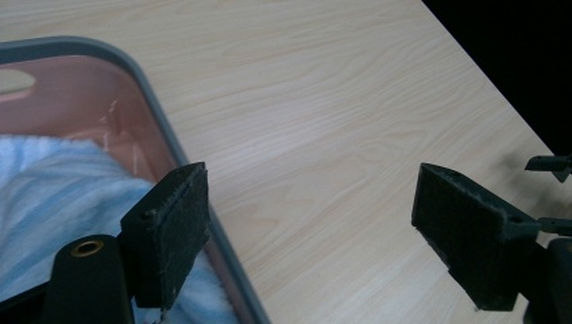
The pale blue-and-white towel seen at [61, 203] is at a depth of 13.2 centimeters.
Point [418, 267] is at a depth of 28.6 centimeters.
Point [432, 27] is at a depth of 49.3 centimeters.
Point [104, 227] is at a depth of 13.6 centimeters.
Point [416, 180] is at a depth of 33.5 centimeters.
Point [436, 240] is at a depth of 8.6 centimeters.
